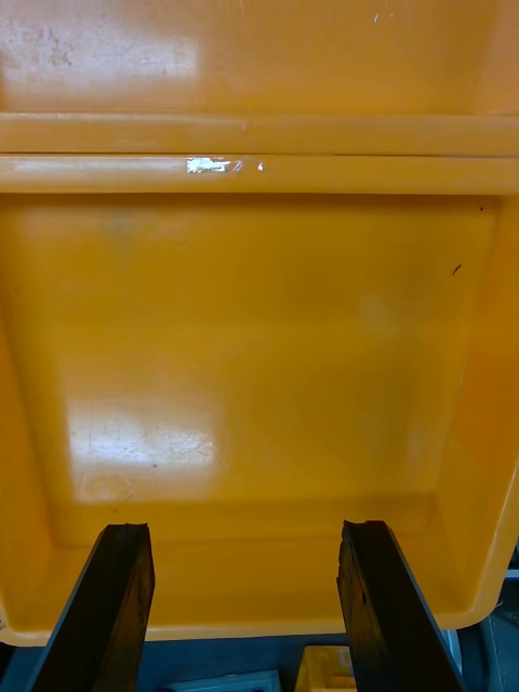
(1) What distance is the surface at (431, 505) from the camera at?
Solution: 332 millimetres
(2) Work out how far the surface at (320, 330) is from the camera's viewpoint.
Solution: 272 millimetres
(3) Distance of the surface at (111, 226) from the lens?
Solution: 241 millimetres
